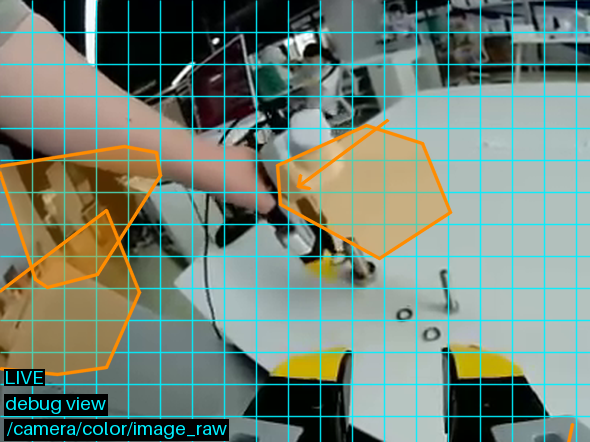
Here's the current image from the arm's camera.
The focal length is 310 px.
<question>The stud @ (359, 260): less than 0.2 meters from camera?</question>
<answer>Nope.</answer>
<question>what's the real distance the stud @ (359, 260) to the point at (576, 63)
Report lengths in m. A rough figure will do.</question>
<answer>5.3 meters.</answer>
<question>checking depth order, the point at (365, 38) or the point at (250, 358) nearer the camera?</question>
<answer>The point at (250, 358).</answer>
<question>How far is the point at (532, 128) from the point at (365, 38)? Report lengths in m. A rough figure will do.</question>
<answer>6.0 meters.</answer>
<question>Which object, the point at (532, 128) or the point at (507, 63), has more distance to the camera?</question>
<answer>The point at (507, 63).</answer>
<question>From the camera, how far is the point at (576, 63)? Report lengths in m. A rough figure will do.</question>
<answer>2.7 meters.</answer>
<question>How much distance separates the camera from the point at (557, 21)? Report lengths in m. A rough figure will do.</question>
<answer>2.7 meters.</answer>
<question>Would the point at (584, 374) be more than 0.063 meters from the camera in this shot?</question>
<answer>Yep.</answer>
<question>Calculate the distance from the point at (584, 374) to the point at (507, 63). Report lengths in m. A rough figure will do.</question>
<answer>5.3 meters.</answer>
